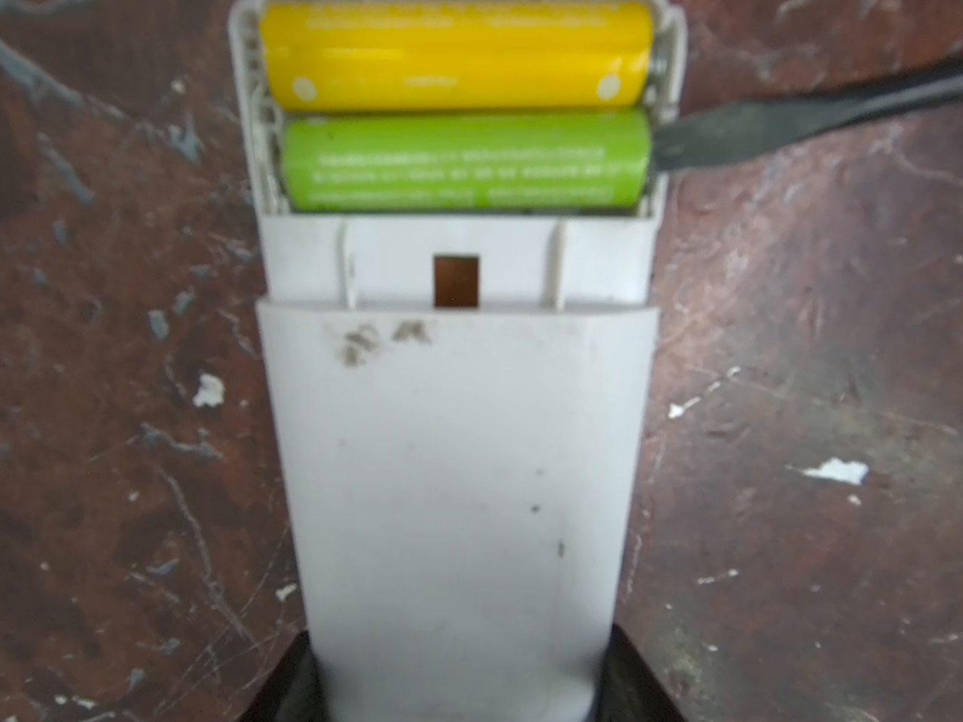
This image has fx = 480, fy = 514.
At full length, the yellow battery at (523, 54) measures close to 43 mm.
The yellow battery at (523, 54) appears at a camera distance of 53 mm.
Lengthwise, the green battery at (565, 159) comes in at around 44 mm.
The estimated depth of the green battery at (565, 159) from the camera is 56 mm.
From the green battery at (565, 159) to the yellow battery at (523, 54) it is 11 mm.
